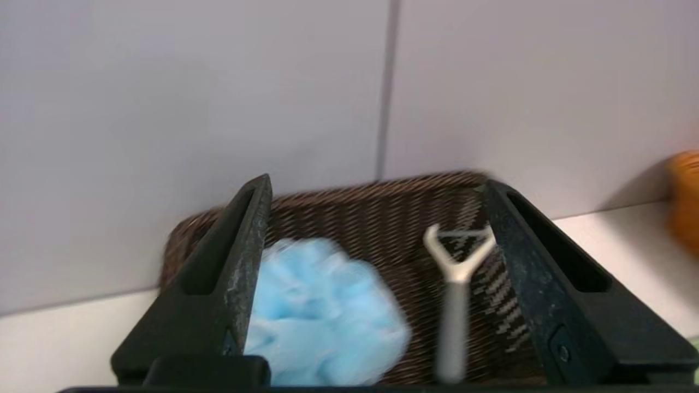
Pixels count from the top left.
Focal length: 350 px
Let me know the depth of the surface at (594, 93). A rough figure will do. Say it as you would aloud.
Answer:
Twelve inches
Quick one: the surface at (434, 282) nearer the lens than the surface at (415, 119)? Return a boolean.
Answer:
False
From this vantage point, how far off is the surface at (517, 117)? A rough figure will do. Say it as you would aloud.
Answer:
Twelve inches
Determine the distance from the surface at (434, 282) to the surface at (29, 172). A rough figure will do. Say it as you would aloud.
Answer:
Fourteen inches
